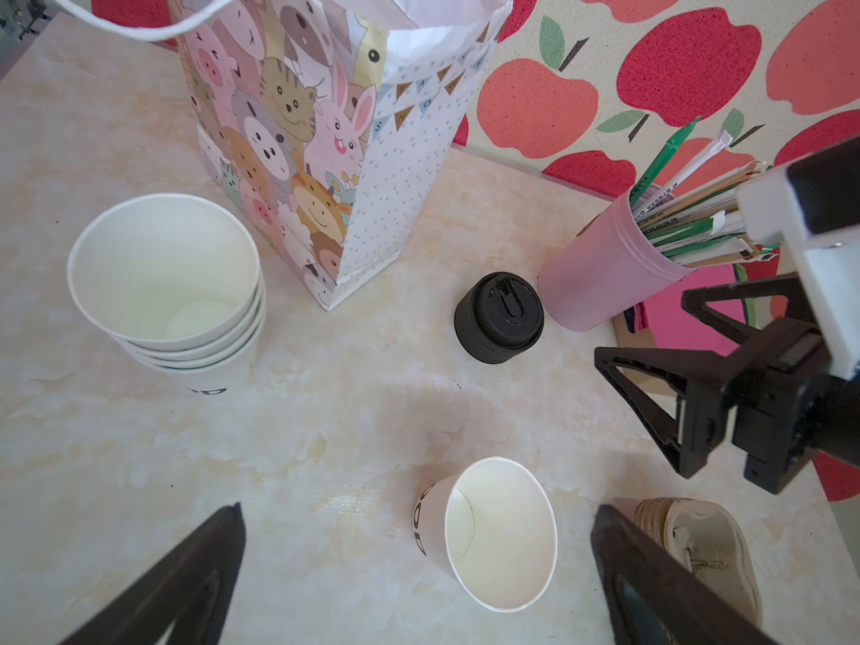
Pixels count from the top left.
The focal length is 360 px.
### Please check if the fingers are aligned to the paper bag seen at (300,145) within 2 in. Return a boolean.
false

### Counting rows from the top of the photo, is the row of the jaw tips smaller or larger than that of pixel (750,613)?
smaller

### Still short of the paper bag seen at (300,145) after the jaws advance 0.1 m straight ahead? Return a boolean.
true

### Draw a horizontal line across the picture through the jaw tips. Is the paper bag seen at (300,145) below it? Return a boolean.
false

